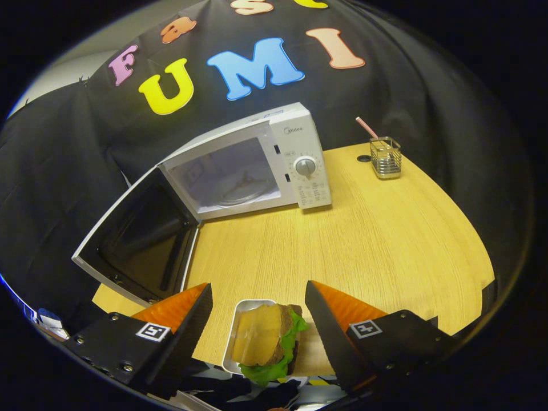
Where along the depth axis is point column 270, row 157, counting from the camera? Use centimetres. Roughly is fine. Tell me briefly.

The camera is separated from point column 270, row 157 by 37 centimetres.

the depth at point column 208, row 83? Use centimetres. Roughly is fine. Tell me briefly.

Point column 208, row 83 has a depth from the camera of 60 centimetres.

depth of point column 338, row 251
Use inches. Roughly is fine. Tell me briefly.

In this image, the depth of point column 338, row 251 is roughly 13 inches.

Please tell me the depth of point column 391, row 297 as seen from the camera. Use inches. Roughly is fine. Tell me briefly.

Along the camera's viewing axis, point column 391, row 297 is 9 inches out.

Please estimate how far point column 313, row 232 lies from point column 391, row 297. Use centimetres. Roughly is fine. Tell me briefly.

The distance of point column 313, row 232 from point column 391, row 297 is about 22 centimetres.

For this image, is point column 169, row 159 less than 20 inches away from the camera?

Yes.

